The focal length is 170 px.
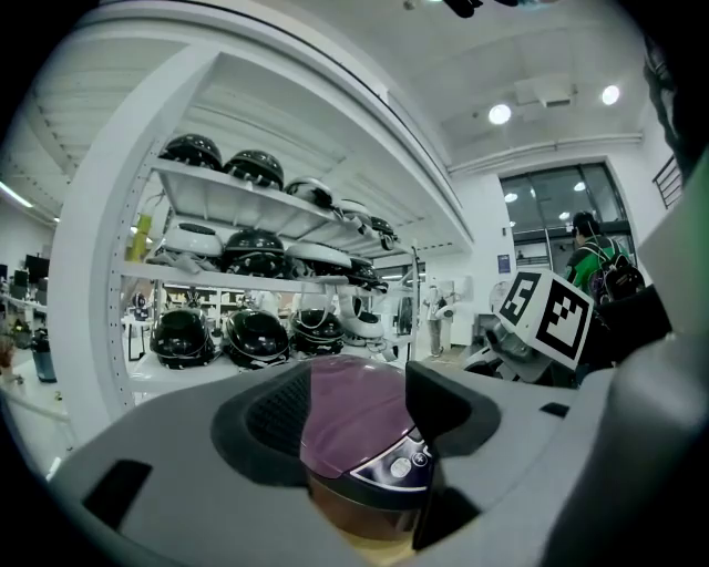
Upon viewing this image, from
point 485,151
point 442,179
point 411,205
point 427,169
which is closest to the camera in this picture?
point 427,169

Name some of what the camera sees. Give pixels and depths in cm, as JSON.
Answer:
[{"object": "cooker", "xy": [349, 411], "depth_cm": 18.7}]

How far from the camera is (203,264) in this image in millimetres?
509

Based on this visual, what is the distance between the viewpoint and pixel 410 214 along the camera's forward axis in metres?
2.909

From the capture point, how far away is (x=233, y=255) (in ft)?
2.099

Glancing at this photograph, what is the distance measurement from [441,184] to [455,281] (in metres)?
2.983

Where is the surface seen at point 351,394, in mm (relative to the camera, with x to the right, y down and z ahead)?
(-9, 175, 227)

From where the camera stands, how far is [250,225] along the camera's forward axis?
1065 millimetres

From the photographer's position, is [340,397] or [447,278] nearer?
[340,397]

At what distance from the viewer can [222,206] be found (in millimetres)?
764

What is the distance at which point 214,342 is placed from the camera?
751 millimetres

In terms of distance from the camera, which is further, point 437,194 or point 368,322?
point 437,194

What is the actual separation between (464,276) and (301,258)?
4.485 m

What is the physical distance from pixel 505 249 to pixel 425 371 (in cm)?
502.6

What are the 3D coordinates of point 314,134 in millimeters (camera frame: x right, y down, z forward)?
(-425, -1436, 1309)

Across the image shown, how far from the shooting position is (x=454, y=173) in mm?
4119

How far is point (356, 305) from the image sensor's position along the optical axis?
3.321ft

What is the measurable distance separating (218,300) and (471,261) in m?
7.249
